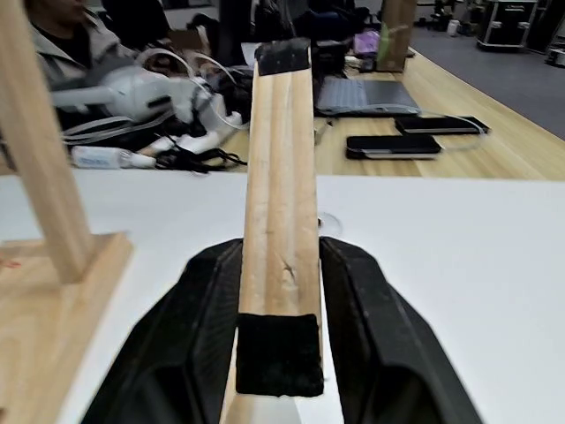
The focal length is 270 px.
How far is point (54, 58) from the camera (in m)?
0.89
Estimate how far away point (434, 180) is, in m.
0.40
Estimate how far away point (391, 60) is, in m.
1.04
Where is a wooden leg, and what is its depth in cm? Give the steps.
Position in the image: (280, 177)
Opposite edges: (245, 218), (317, 218)
Size in pixels = 317 − 245 = 72 px
Real size ≈ 2.9 cm
Distance from the camera = focal length × real size ÷ size in pixels = 270 × 2.9 ÷ 72 = 10.9 cm
